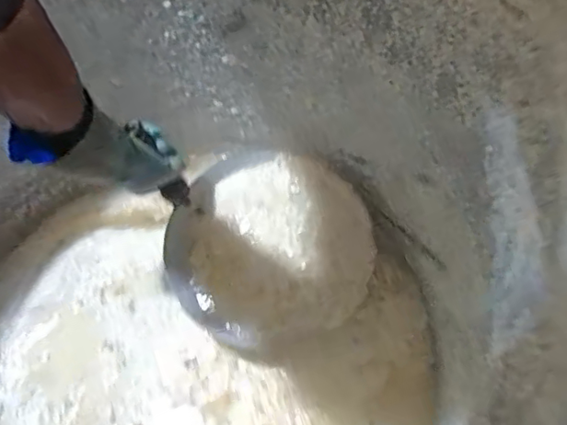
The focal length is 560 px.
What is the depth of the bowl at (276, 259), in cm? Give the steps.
Endpoints: (163, 255), (376, 255)
Actual size ≈ 32.8 cm
Size in the image = 376 - 163 = 213 px
Depth = focal length * actual size / size in the image = 560 * 32.8 / 213 = 86.2 cm
